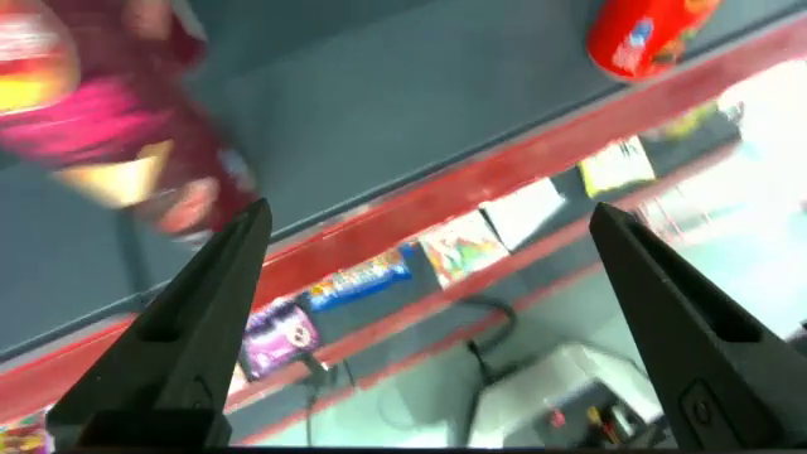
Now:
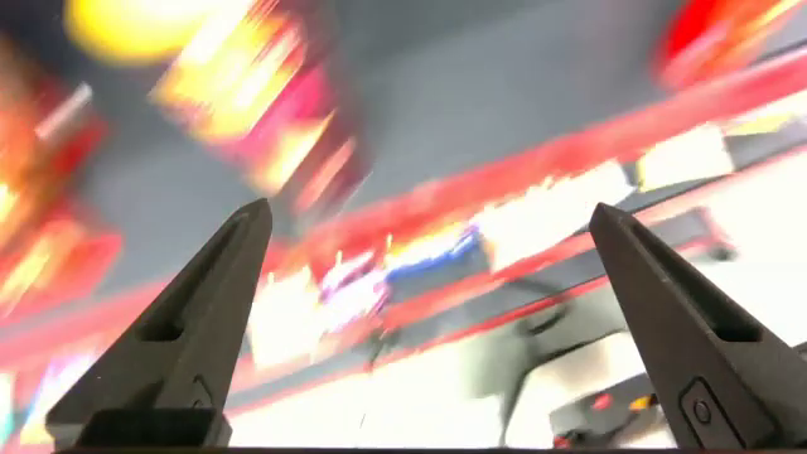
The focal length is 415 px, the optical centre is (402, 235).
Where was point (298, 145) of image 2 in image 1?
[118, 181]
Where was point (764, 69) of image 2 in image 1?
[697, 66]
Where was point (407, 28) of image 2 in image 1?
[296, 25]
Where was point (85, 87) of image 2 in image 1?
out of view
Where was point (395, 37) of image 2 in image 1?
[281, 36]
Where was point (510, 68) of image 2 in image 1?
[422, 70]
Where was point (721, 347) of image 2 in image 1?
on the gripper
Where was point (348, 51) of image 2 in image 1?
[222, 53]
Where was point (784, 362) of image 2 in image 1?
on the gripper
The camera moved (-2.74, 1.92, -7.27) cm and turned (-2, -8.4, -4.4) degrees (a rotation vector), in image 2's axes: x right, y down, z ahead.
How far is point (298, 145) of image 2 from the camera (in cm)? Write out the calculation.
Match in image 1: (118, 181)
Lens distortion: small
With the camera's turn undone = (118, 181) rotated by (2, 8.4, 4.4) degrees = (203, 153)
Shift in x = 203 - 298 = -95 px
Pixels from centre = 203 - 402 = -199 px
Depth = (focal length × move right - pixels from centre × move ahead) / shift = (415 × (-2.74) - (-199) × (-7.27)) / (-95) = (-1137.1 - 1446.73) / (-95) = -2583.83 / (-95) = 27.2 cm
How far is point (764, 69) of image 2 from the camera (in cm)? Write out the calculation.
Match in image 1: (697, 66)
Lens distortion: small
With the camera's turn undone = (697, 66) rotated by (2, 8.4, 4.4) degrees = (821, 54)
Shift in x = 821 - 764 = 57 px
Pixels from centre = 821 - 402 = 419 px
Depth = (focal length × move right - pixels from centre × move ahead) / shift = (415 × (-2.74) - 419 × (-7.27)) / 57 = (-1137.1 - (-3046.13)) / 57 = 1909.03 / 57 = 33.5 cm
